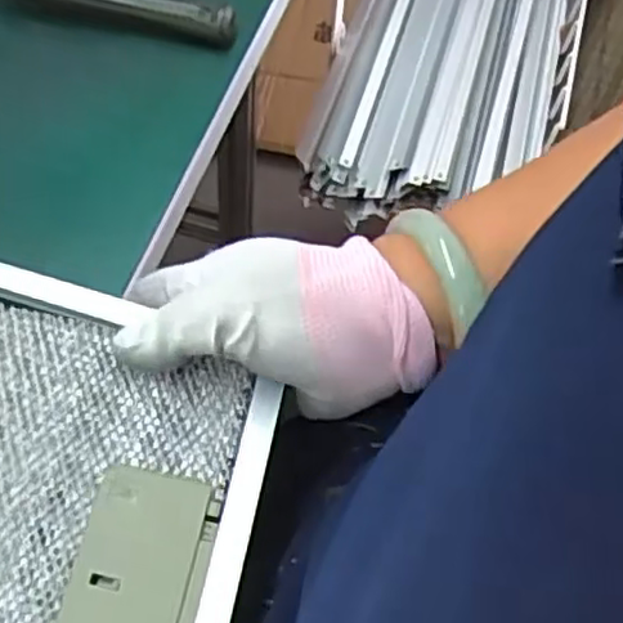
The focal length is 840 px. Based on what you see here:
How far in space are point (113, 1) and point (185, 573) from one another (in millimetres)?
309

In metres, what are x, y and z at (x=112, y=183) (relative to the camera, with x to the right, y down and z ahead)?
(-0.100, -0.064, 0.416)

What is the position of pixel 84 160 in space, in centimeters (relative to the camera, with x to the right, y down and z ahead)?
(-11.5, -7.6, 41.8)

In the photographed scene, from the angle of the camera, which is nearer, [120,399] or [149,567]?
[149,567]

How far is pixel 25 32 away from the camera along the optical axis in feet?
1.481

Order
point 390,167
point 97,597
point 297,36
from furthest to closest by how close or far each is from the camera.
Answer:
point 297,36, point 390,167, point 97,597

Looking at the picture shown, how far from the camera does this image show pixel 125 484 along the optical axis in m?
0.310

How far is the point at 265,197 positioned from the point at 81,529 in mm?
1125

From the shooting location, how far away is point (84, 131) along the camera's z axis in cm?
42.7

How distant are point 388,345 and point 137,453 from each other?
0.345 feet

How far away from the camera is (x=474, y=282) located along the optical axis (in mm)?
314

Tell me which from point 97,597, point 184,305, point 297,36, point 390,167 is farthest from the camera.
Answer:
point 297,36

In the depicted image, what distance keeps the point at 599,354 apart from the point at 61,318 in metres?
0.234

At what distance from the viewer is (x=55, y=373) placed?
0.335m

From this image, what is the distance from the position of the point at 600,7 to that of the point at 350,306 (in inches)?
31.96

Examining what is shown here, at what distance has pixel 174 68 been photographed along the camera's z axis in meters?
0.455

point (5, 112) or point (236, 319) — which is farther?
point (5, 112)

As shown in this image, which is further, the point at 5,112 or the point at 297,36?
the point at 297,36

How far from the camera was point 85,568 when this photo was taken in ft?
0.962

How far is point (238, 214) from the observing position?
1.182 meters

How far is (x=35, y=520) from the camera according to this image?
306 millimetres

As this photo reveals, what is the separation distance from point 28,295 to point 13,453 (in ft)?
0.221

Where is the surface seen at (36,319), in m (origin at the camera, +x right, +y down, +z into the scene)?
(-0.114, 0.004, 0.343)
